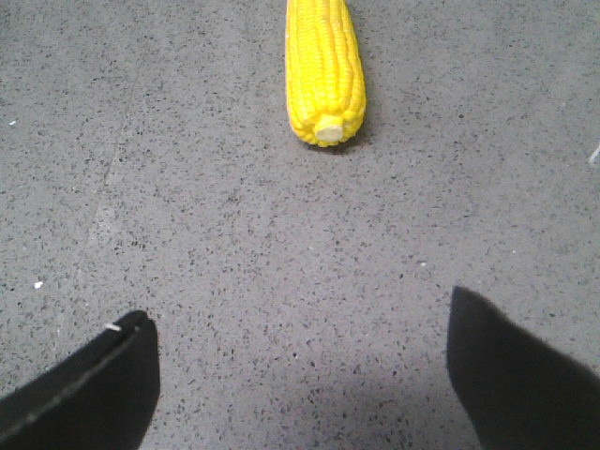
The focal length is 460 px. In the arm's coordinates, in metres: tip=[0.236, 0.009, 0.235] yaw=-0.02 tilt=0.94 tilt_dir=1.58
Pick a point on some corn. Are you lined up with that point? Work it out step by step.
Corn: at (323, 69)
Spot straight below the gripper: (322, 426)
Offset right in the picture ≈ 0.010 m
Offset up in the picture ≈ 0.195 m
Picture right, in the arm's axes = (cos(yaw), sin(yaw)) = (cos(-0.02), sin(-0.02)) = (1.000, -0.020)
Picture up, in the arm's axes = (-sin(yaw), cos(yaw)) = (0.020, 1.000)
Move = offset right × picture right + offset up × picture up = 0.010 × (1.000, -0.020) + 0.195 × (0.020, 1.000) = (0.014, 0.195) m
Goal = tip + move = (0.236, 0.009) + (0.014, 0.195) = (0.250, 0.204) m
Distance to move = √(0.014² + 0.195²) = 0.196 m
Lined up (within 0.02 m)? 0.196 ≥ 0.02, so no
